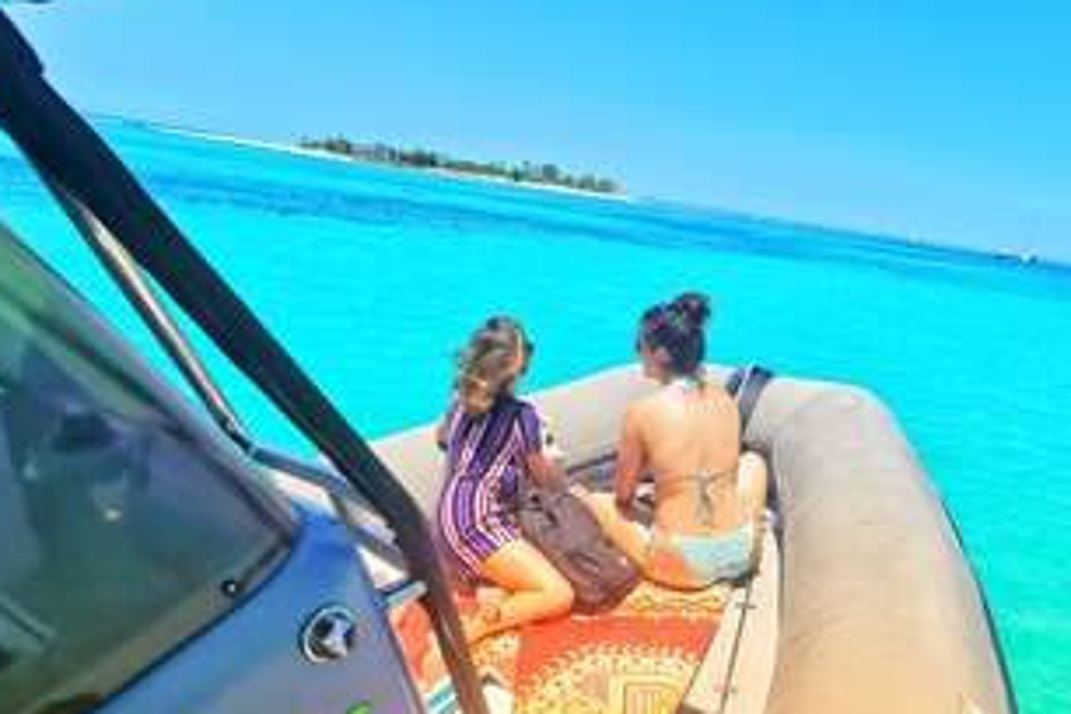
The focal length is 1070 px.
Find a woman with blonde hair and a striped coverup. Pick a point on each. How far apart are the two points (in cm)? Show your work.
Woman with blonde hair: pixel (495, 481), depth ~ 321.8 cm
Striped coverup: pixel (484, 481), depth ~ 320.3 cm
Offset in the image plane ~ 2.9 cm
Depth offset = 321.8 - 320.3 = 1.5 cm
Distance = sqrt(offset in the image plane**2 + depth offset**2) = sqrt(2.9**2 + 1.5**2) = 3.3 cm
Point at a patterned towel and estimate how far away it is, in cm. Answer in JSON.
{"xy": [586, 673], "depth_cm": 277.8}
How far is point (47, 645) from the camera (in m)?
1.220
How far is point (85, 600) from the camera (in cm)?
126.2
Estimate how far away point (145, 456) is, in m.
1.369
